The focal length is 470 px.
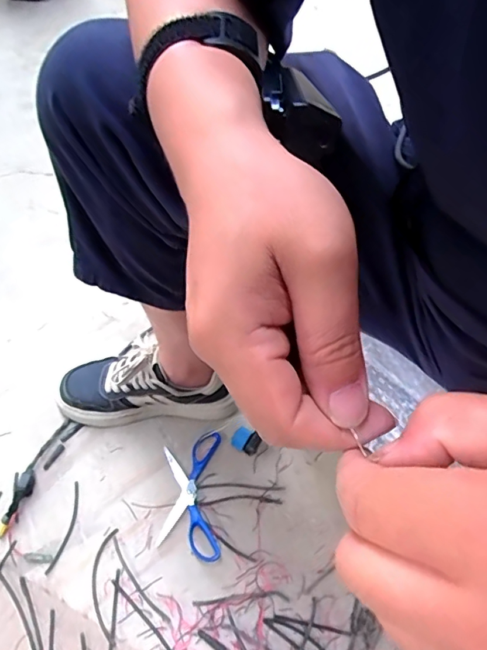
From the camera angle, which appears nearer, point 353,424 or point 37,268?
point 353,424

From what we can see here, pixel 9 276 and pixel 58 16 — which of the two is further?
pixel 58 16

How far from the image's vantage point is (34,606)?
0.570 m

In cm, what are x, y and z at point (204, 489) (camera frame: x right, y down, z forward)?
(-5.4, 22.8, 65.2)

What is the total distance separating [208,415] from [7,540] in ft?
1.009

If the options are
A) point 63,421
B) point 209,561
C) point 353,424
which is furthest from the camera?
point 63,421

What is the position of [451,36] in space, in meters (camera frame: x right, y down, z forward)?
(0.095, -0.132, 0.215)

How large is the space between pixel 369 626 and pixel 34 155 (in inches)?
44.34

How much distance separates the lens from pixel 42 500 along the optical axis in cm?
63.6

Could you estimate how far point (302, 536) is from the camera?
62.1cm

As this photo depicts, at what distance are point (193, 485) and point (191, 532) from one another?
0.201 ft

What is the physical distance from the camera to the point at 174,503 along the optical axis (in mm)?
642

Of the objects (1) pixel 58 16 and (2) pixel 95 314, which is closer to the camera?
(2) pixel 95 314

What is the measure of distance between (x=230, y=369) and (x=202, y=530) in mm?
523

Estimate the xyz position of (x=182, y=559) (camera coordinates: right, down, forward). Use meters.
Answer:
(-0.078, 0.301, 0.602)

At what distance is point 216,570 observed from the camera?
0.596 meters

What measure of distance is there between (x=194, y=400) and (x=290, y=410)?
513mm

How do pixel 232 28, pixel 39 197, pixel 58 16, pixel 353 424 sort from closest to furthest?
1. pixel 353 424
2. pixel 232 28
3. pixel 39 197
4. pixel 58 16

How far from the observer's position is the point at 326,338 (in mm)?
160

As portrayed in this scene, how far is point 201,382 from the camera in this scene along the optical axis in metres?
0.643

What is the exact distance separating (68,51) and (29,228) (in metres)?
0.703

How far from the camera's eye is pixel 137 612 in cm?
57.1

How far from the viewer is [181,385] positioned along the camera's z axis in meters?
0.637
